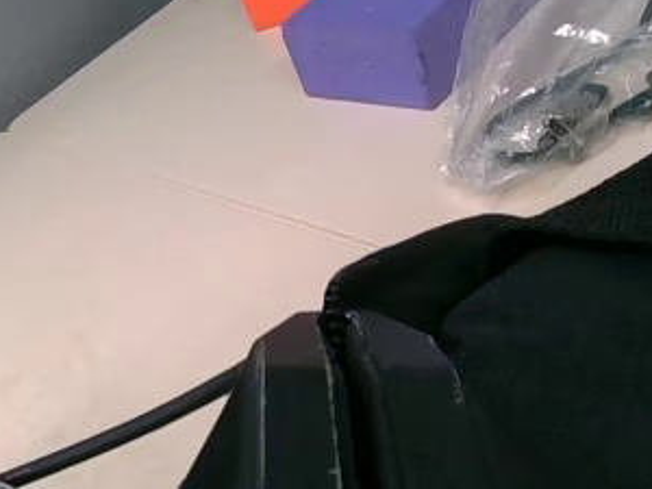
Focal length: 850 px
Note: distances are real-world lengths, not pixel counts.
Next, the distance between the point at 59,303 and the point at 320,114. 188 mm
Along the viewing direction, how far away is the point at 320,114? 512 mm
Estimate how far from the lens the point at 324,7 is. 502 mm
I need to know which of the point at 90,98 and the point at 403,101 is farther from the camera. The point at 90,98
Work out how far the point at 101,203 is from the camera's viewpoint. 525 mm
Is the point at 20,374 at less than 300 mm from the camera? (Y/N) N
